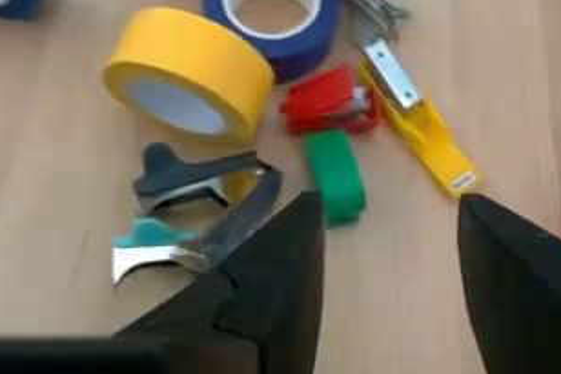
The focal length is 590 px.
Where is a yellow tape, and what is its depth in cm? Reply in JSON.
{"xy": [188, 75], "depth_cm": 20.2}
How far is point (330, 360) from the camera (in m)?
0.22
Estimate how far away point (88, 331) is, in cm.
21.9
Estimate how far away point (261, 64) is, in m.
0.22
